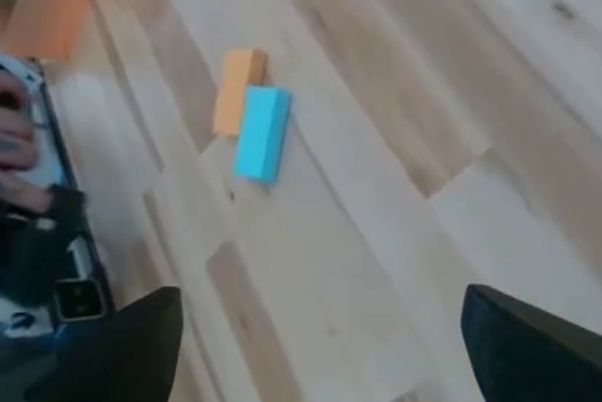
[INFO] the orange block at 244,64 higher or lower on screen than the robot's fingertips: Higher
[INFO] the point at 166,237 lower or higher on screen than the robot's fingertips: Higher
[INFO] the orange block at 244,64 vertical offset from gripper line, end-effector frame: Up: 0.040 m
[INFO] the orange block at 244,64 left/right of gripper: Left
